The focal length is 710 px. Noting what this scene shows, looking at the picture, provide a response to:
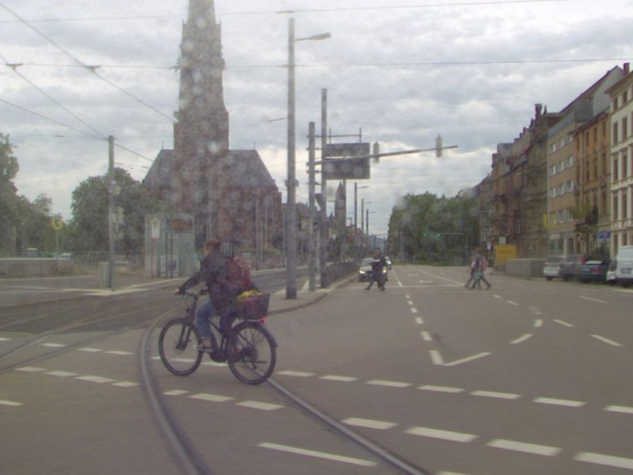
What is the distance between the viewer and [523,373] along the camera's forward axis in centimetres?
906

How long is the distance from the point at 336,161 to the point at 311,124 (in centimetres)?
192

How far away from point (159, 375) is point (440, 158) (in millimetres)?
23174

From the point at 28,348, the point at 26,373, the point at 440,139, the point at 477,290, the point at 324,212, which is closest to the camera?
the point at 26,373

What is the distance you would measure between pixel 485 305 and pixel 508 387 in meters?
12.5

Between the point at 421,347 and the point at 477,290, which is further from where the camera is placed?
the point at 477,290

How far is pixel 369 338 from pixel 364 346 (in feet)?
3.90

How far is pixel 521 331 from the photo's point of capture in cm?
1396

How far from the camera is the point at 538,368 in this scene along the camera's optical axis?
9461mm

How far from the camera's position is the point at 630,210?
64762 mm

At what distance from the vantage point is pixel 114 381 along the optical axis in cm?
844

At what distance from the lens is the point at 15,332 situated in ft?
45.5

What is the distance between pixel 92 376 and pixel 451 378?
176 inches

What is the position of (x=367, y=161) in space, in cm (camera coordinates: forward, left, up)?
(3071, -215, 312)

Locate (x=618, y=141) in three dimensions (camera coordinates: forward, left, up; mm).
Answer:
(68405, -28201, 8600)

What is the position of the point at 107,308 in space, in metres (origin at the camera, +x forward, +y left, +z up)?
(20.94, 6.33, -2.04)

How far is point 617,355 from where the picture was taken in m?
10.7

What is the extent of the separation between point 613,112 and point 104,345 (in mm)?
67580

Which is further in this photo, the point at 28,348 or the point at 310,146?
the point at 310,146

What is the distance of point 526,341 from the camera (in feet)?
41.4

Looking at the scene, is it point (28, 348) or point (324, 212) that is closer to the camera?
point (28, 348)

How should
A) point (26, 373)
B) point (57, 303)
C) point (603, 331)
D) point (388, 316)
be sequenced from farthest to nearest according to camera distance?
1. point (57, 303)
2. point (388, 316)
3. point (603, 331)
4. point (26, 373)

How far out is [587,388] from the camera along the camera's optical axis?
26.6 ft
